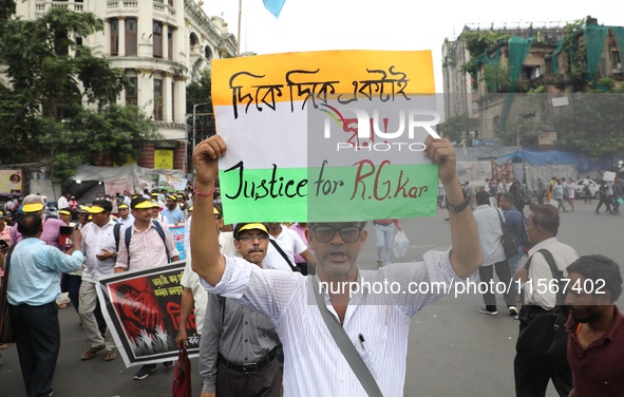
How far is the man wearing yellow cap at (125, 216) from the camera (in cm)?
685.9
